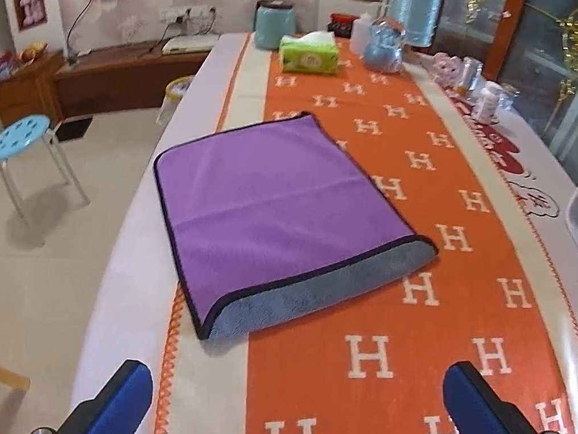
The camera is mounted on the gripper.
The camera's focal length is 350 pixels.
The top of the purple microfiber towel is 3.0 centimeters above the table.
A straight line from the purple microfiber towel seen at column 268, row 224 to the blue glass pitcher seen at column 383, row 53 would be 65.9 centimeters long.
